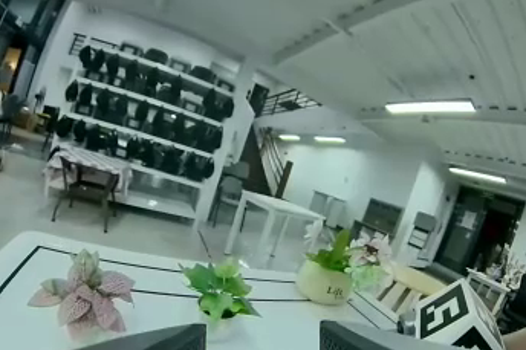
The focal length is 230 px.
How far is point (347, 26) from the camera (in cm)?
194.3
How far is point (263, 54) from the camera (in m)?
3.25
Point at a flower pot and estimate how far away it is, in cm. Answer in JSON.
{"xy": [327, 288], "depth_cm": 45.7}
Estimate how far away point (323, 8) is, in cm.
197.1
